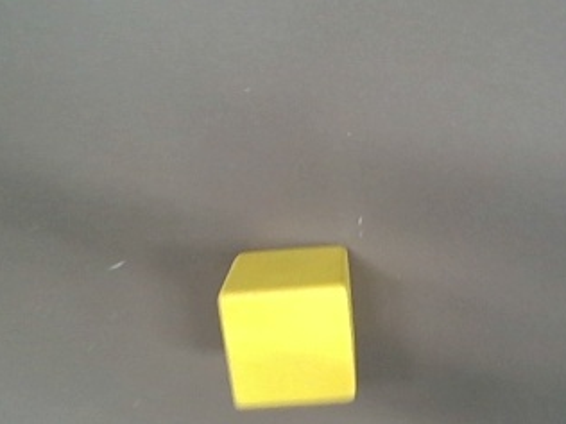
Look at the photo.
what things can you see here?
just a single block sitting on a plain surface.
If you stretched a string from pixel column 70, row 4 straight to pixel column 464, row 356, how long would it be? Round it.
23 centimetres.
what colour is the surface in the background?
grey
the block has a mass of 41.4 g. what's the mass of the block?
41.4 g
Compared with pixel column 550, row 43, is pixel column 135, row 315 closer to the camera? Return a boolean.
False
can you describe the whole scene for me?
a yellow block with slightly rounded edges sits on a plain grey surface. the surface has a few small light marks and some soft shadows, and nothing else is in view.
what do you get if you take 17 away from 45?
28
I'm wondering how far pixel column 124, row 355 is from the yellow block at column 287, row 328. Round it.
10 centimetres.
